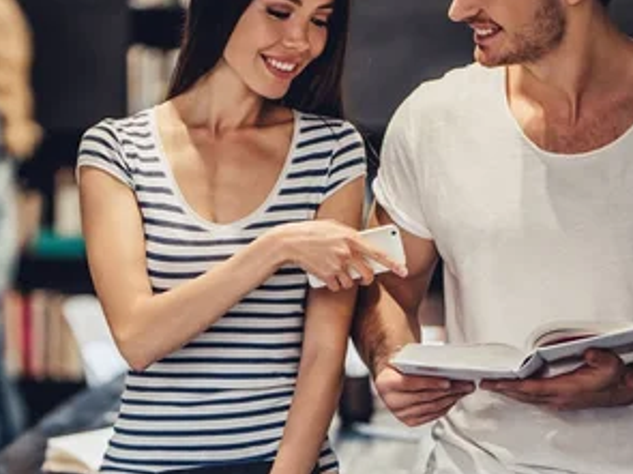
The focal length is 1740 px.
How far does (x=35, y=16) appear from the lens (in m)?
5.88

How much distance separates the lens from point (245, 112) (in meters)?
2.42

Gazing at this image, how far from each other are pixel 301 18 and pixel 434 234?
1.13 ft

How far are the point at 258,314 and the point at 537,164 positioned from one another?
1.36 ft

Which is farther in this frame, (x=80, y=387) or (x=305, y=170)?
(x=80, y=387)

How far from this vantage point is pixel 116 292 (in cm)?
225

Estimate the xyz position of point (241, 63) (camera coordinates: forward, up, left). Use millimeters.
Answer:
(2381, 239, 103)

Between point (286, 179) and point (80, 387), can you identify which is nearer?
point (286, 179)

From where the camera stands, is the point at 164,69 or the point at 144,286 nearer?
the point at 144,286

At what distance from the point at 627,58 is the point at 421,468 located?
632mm

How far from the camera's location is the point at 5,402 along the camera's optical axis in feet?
18.8

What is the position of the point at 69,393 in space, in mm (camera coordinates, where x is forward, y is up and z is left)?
(6192, -561, 884)

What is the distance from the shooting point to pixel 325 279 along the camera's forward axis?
85.3 inches

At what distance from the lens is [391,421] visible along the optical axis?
3.65m

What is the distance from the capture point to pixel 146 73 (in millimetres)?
5972

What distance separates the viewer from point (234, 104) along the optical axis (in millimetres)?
2416

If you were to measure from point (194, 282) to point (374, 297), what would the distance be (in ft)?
1.07

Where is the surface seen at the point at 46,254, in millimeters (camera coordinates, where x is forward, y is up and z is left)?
(5995, -60, 938)

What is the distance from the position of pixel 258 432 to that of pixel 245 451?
0.03 m

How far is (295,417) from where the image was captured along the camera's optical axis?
224cm

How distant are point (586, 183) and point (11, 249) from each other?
361cm
